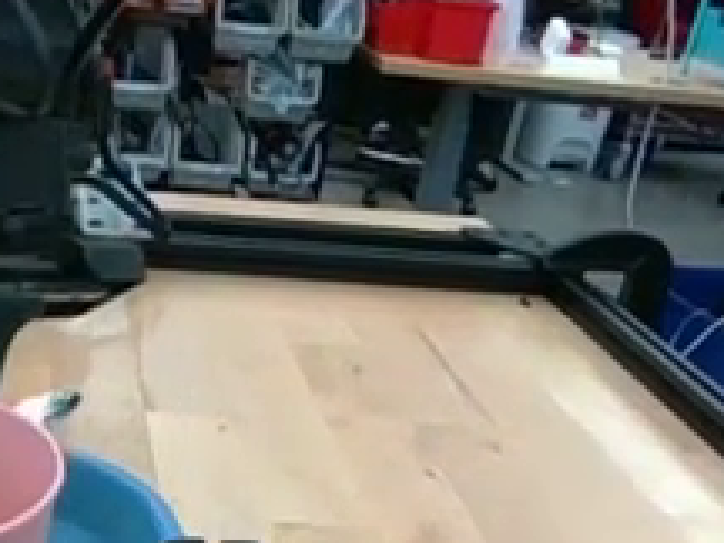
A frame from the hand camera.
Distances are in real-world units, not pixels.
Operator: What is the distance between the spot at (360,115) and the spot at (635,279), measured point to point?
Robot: 2257 mm.
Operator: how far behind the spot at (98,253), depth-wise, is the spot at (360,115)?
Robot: 2633 mm.
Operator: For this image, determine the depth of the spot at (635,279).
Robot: 851 mm.
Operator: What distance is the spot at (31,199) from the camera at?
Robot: 363 mm.
